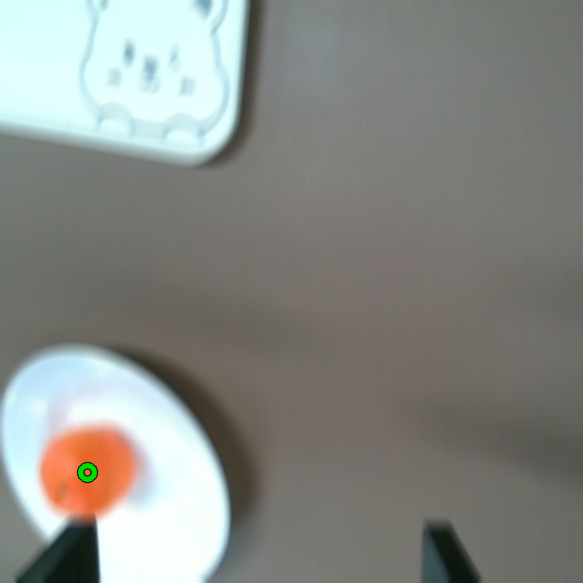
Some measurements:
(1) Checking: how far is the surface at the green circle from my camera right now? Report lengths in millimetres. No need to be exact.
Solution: Around 422 mm.
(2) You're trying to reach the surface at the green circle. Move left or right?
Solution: Left, judging by the image.
